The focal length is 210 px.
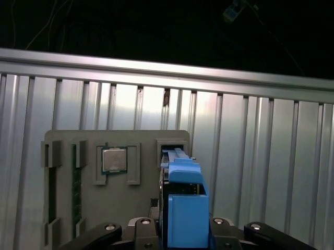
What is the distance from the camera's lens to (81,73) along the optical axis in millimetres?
305

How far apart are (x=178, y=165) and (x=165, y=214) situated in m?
0.03

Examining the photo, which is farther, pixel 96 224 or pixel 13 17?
pixel 13 17

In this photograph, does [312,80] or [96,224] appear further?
[312,80]

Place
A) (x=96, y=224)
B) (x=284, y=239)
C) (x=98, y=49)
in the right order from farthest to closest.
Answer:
1. (x=98, y=49)
2. (x=96, y=224)
3. (x=284, y=239)

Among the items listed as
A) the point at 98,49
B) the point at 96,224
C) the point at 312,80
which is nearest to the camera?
the point at 96,224

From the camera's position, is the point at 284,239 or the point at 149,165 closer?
the point at 284,239

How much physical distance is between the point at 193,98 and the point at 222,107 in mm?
45

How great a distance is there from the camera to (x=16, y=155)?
0.30 metres

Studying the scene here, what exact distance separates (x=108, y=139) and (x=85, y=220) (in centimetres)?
11.9

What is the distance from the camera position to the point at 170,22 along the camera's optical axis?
3.619ft

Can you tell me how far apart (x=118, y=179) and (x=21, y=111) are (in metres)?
0.17

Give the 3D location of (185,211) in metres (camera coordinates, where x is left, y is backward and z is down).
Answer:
(-0.009, -0.105, 0.043)

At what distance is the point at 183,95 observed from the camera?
1.019ft

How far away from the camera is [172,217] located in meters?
0.10

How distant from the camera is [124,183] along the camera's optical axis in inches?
11.57

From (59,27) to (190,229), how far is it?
4.253 feet

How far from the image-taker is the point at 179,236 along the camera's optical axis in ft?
0.34

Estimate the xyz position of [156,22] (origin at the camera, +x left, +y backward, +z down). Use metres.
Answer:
(0.058, -1.101, -0.563)

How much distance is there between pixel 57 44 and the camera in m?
1.10

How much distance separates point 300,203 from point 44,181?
38.3 centimetres

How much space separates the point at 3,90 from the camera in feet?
0.99

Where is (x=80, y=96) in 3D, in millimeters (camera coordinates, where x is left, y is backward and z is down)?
(128, -305, -46)
